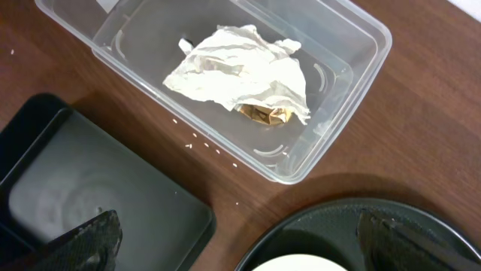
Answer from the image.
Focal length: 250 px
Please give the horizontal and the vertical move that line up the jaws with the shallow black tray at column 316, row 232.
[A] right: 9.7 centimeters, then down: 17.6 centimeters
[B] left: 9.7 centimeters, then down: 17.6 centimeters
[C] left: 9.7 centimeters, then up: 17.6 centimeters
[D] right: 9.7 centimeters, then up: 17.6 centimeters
[A]
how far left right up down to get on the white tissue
left: 0.4 centimeters, then up: 1.3 centimeters
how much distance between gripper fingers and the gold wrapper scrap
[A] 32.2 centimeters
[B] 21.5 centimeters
[B]
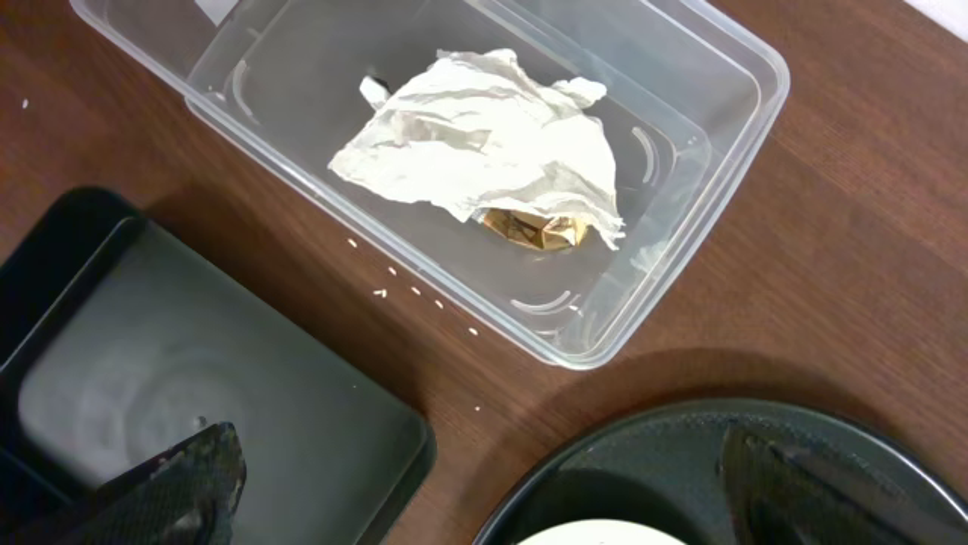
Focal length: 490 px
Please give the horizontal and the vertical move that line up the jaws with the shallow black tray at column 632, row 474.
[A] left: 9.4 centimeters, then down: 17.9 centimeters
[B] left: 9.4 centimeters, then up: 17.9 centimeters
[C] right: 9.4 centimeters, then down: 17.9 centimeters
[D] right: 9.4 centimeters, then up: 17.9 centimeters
[C]
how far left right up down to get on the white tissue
left: 0.4 centimeters, then up: 1.4 centimeters
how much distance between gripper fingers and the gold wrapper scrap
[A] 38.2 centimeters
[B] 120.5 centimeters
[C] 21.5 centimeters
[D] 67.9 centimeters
[C]
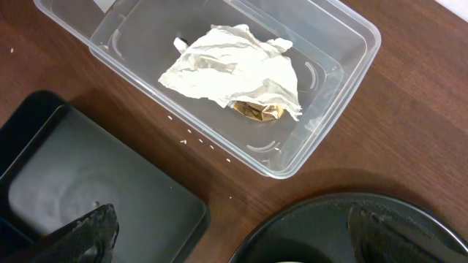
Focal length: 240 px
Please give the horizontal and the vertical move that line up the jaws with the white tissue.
left: 0.4 centimeters, then up: 1.4 centimeters
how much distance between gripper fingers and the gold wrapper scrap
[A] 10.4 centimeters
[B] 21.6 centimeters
[B]
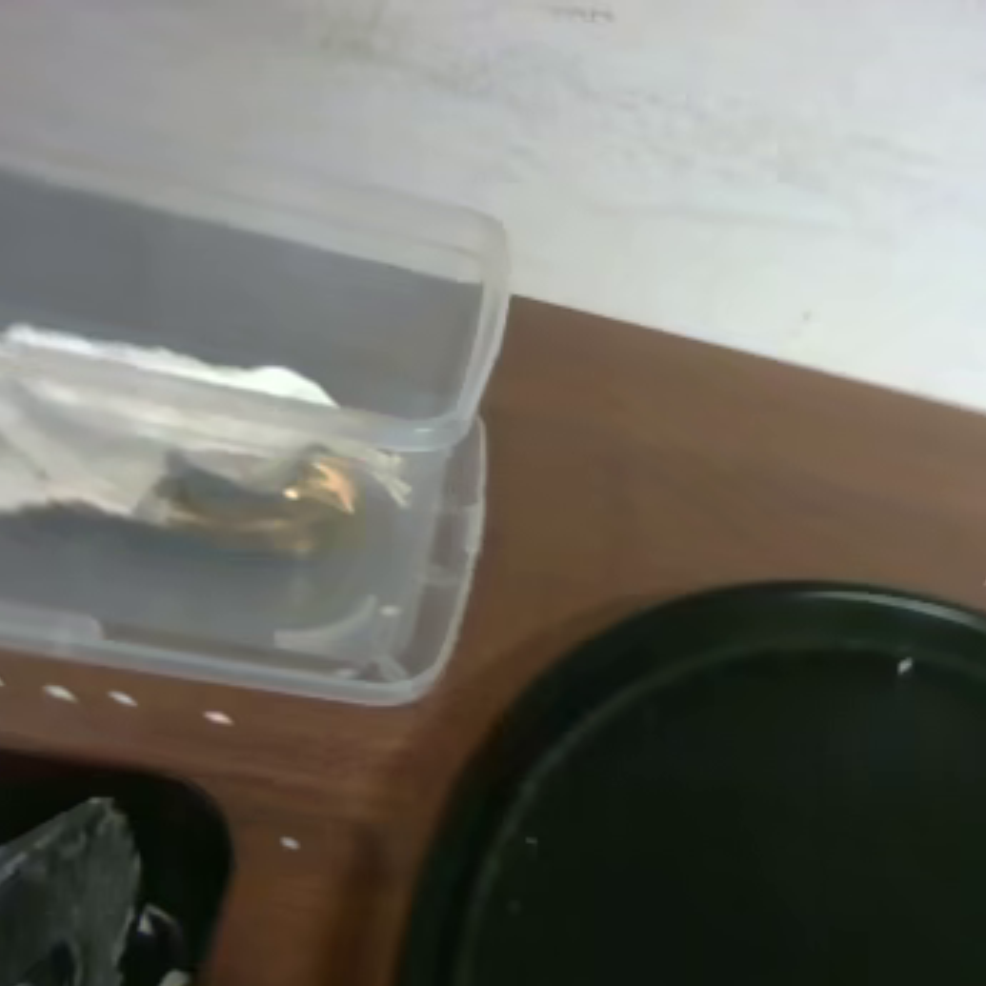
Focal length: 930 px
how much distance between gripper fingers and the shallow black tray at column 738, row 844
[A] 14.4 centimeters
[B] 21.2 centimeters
[B]
